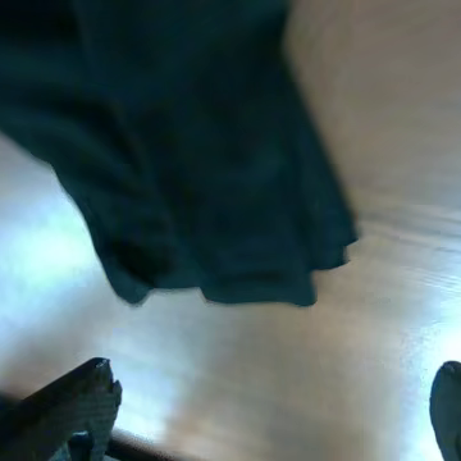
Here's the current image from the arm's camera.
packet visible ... No
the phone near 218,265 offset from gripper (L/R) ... Not in view
